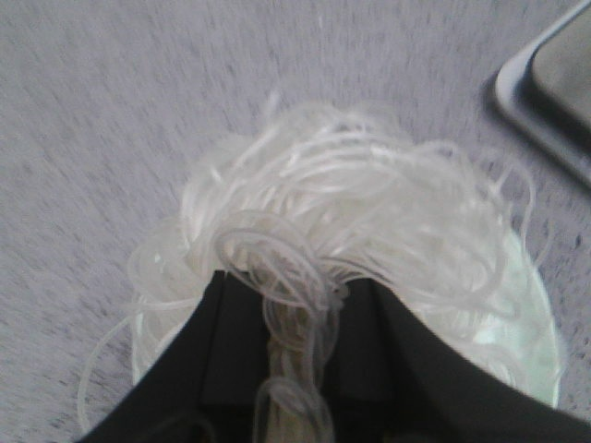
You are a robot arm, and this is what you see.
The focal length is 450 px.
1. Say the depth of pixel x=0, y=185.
29.0 cm
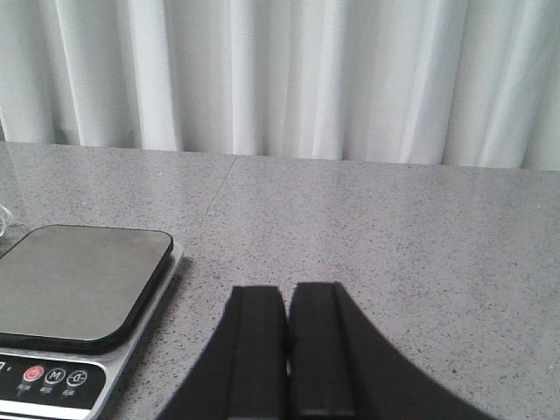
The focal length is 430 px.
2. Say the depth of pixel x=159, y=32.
64.8 cm
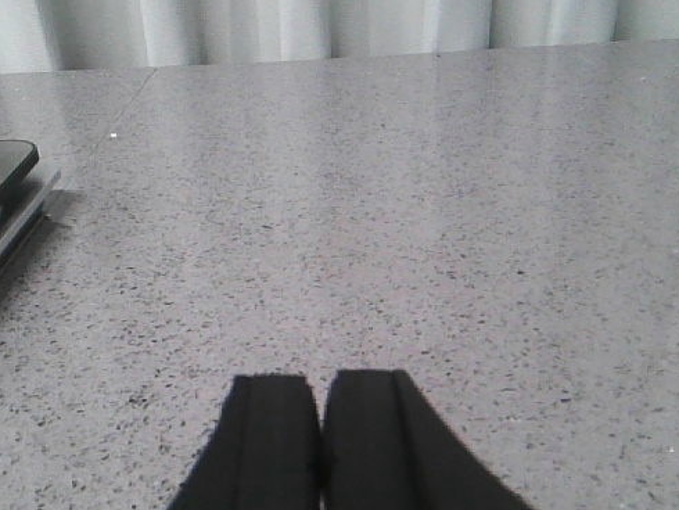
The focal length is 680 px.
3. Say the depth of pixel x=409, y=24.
66.9 cm
